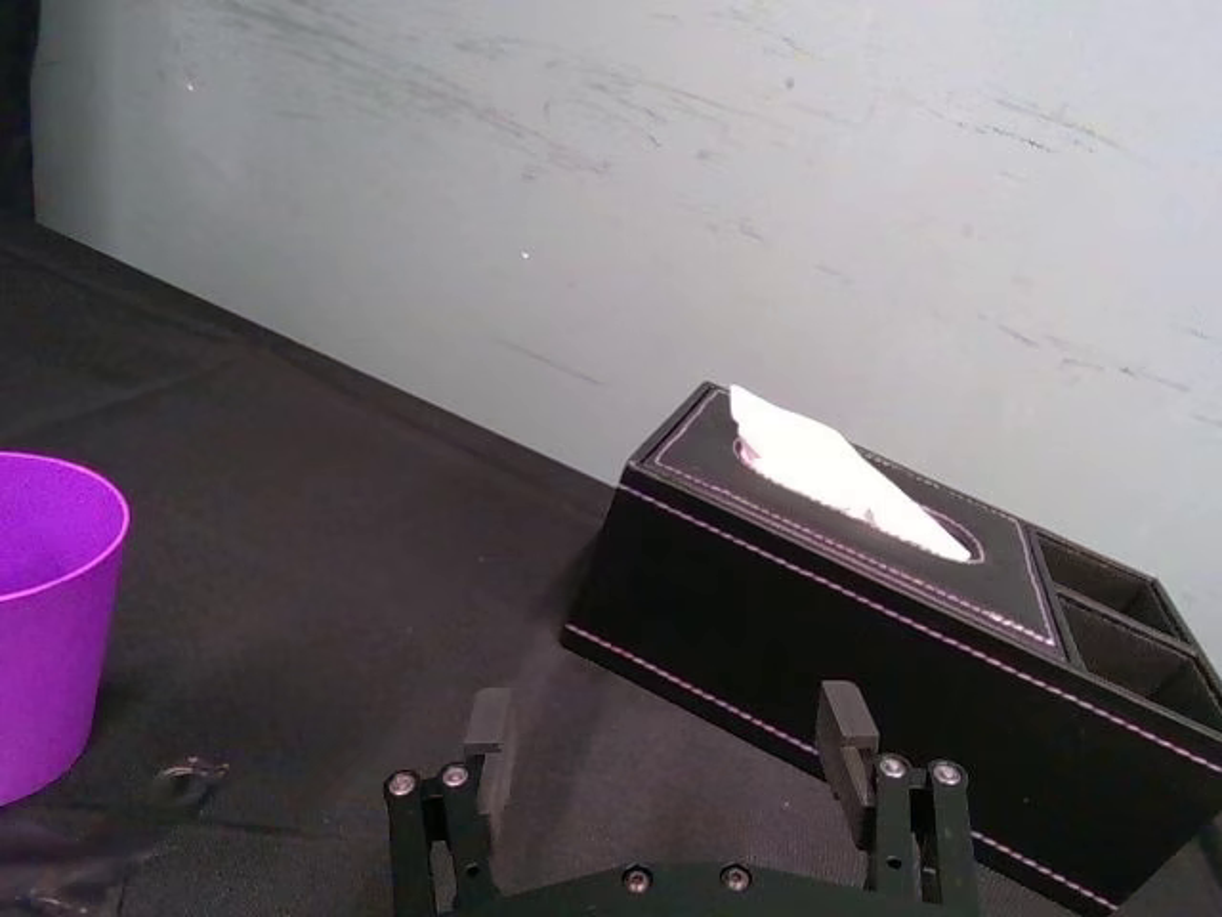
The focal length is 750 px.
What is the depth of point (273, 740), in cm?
24.6
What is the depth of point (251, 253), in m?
0.799
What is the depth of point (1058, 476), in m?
0.608
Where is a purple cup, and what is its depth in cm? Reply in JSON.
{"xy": [46, 614], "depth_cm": 17.4}
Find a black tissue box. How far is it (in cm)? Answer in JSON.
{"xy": [879, 581], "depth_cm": 26.7}
